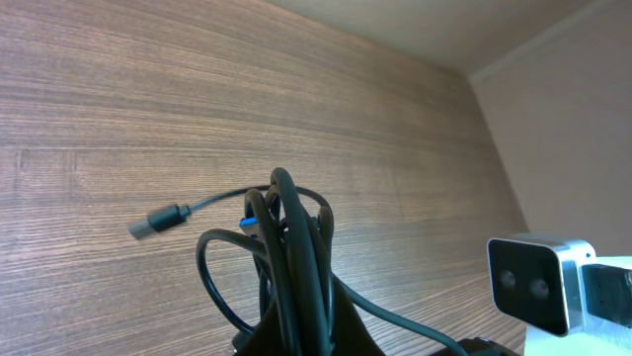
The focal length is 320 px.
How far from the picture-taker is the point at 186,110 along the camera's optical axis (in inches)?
14.55

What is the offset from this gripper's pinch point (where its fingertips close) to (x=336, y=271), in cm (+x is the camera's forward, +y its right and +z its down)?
(31.9, 2.6, 8.6)

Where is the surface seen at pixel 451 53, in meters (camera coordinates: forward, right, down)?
(0.784, 0.333, -0.308)

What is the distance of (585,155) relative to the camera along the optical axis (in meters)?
0.72

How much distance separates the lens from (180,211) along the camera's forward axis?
32.6 cm

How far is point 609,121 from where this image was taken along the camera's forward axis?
0.69m

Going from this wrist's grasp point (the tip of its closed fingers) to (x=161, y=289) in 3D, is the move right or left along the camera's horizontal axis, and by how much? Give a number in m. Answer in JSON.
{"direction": "left", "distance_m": 0.142}

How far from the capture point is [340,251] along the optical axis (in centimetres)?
42.8

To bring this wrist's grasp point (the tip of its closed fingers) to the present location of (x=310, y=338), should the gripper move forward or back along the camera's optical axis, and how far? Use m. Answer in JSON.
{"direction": "back", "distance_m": 0.033}

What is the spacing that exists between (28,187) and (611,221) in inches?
38.53

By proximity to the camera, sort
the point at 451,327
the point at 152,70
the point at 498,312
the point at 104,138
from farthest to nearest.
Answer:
1. the point at 498,312
2. the point at 451,327
3. the point at 152,70
4. the point at 104,138

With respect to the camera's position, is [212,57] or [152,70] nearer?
[152,70]

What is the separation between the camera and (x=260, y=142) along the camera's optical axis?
0.41 m

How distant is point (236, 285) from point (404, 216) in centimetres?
30.7

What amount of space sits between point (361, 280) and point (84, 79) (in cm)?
39.4

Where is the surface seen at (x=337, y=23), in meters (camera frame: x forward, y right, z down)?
(0.607, 0.039, -0.296)

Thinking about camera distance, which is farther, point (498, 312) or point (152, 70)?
point (498, 312)

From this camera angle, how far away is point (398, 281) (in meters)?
0.47

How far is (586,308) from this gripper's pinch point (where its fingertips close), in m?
0.13

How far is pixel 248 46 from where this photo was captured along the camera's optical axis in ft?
1.51

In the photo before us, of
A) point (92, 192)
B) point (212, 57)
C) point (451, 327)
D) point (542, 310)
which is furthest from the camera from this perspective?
point (451, 327)

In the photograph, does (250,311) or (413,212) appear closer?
(250,311)

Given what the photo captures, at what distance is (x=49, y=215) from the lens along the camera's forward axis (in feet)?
0.87

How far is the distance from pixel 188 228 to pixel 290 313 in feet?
0.94

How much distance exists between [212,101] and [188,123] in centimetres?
4.7

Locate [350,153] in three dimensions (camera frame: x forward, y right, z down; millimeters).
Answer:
(508, 53, -40)

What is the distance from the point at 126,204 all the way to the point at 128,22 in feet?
0.71
